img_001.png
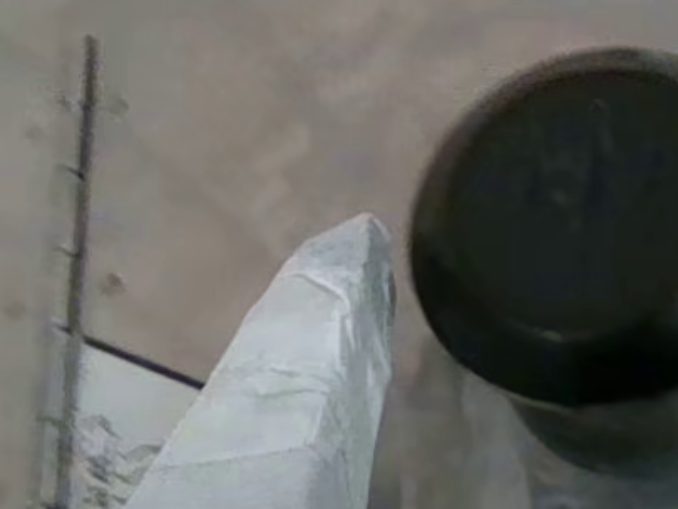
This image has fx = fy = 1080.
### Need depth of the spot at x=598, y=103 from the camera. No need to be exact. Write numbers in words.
Ninety-one millimetres

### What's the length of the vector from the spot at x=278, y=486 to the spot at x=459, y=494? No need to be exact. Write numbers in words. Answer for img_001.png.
Thirty-four millimetres

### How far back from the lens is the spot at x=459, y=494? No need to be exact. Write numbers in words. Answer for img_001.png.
Ninety-eight millimetres

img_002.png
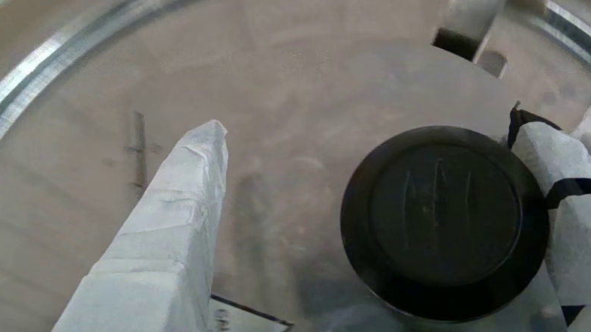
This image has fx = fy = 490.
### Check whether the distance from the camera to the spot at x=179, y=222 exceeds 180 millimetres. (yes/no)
No

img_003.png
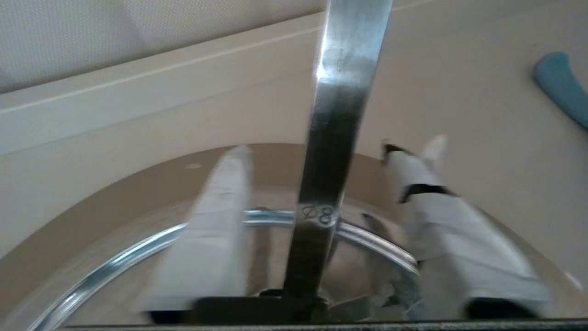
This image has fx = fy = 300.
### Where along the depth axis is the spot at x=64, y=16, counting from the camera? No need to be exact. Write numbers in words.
One hundred fifty-six millimetres

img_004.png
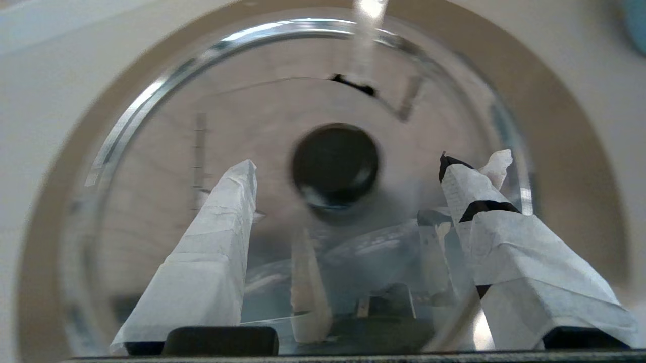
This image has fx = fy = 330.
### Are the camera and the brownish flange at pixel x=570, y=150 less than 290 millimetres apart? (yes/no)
Yes

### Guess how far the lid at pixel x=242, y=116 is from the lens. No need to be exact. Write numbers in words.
Two hundred millimetres

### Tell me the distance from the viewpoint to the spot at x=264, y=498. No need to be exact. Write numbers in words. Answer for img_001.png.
Sixty-seven millimetres

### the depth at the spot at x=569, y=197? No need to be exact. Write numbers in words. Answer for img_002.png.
Eighty-nine millimetres

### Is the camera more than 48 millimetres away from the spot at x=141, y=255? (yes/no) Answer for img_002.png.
Yes

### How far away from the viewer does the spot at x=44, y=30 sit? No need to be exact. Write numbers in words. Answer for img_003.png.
One hundred fifty-seven millimetres

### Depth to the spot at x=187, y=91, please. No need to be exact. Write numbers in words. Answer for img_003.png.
One hundred eighty-six millimetres

